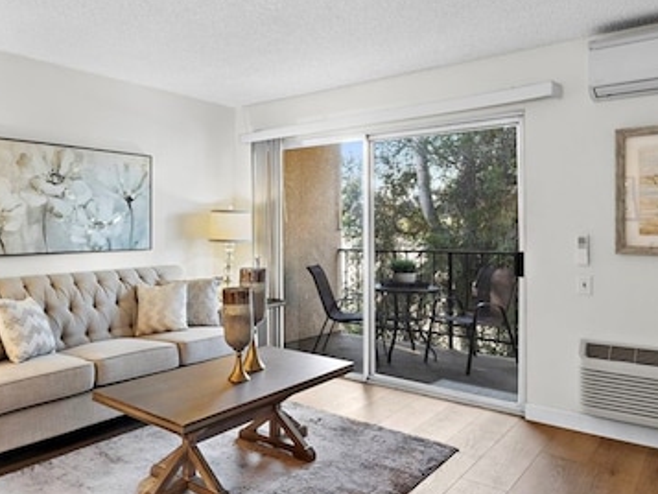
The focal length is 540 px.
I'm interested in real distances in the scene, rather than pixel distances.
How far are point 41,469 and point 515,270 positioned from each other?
315 centimetres

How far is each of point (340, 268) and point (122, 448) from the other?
264 centimetres

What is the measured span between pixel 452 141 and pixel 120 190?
2.60m

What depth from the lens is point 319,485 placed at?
265 cm

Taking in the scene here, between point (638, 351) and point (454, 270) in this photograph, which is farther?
point (454, 270)

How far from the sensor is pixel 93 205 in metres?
3.97

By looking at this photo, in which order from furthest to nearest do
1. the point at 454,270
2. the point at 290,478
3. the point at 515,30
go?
the point at 454,270 > the point at 515,30 > the point at 290,478

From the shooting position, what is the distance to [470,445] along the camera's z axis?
10.8 ft

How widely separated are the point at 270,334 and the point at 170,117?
2.16 meters

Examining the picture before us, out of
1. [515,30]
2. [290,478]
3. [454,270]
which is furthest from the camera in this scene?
[454,270]

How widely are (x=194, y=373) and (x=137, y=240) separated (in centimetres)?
188

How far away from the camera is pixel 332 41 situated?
3.45 meters

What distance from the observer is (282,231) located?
5127 mm

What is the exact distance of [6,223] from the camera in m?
3.45

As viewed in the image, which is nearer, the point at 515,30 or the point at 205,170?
the point at 515,30

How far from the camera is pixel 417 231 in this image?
445cm

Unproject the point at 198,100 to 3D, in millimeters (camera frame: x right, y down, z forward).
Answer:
(-1216, -1351, 4880)

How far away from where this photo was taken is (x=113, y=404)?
2.34 m

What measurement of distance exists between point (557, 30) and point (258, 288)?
2.36 metres

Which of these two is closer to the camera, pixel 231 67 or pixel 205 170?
pixel 231 67

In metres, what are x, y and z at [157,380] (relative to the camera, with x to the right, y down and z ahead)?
(-0.86, 0.66, 2.66)

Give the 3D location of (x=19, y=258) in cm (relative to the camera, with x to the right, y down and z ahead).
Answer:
(-214, 8, 355)

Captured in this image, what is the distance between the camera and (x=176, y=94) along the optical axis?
4663 mm
